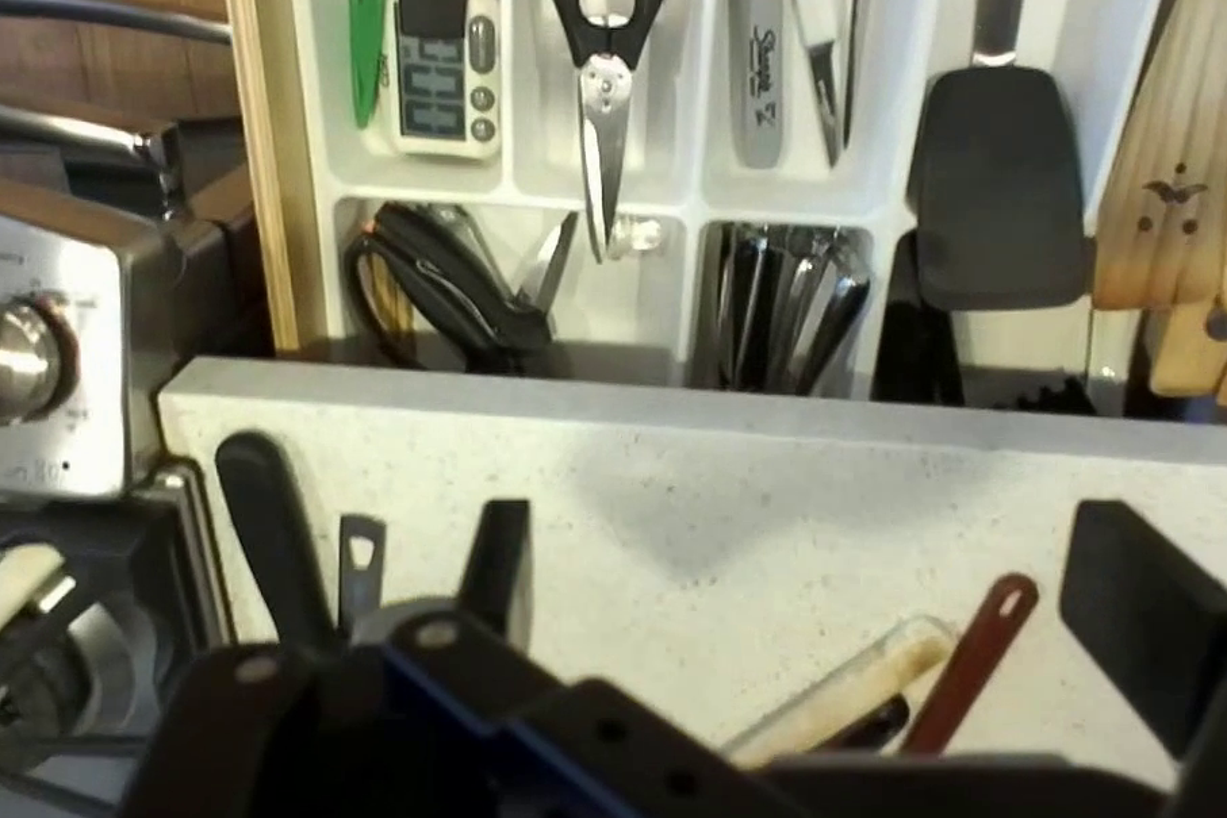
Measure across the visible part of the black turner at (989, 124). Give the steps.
True size ≈ 15.4 cm
Endpoints: (978, 2), (1007, 309)
Size in the image = √((1007 - 978)² + (309 - 2)²) = 308 px
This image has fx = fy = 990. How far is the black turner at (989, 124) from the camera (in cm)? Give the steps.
Distance from the camera = focal length · true size / size in the image = 990 · 15.4 / 308 = 49.5 cm
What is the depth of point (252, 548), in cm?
44.7
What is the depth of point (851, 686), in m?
0.47
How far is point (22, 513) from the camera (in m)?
0.45
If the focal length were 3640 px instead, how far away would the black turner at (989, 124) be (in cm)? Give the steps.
Distance from the camera = focal length · true size / size in the image = 3640 · 15.4 / 308 = 182.0 cm
